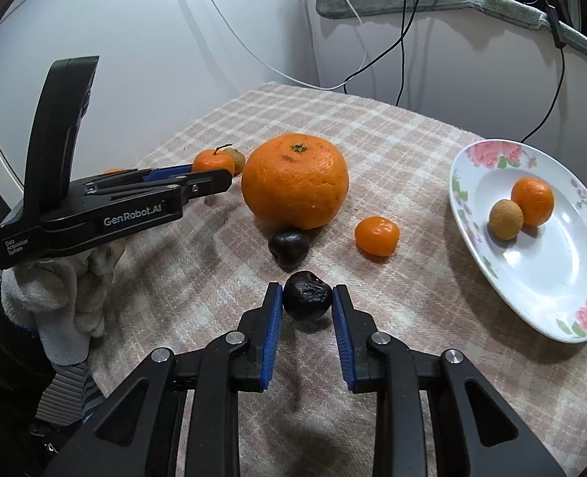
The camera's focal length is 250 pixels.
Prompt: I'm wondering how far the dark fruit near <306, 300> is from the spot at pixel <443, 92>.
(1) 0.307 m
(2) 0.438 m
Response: (2)

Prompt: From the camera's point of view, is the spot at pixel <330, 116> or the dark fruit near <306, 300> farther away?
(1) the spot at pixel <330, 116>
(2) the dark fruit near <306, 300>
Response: (1)

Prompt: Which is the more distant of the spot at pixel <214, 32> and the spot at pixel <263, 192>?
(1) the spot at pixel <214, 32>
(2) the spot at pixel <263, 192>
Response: (1)

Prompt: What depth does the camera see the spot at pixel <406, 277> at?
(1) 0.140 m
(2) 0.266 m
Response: (1)

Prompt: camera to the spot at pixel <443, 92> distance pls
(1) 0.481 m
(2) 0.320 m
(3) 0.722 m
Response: (2)

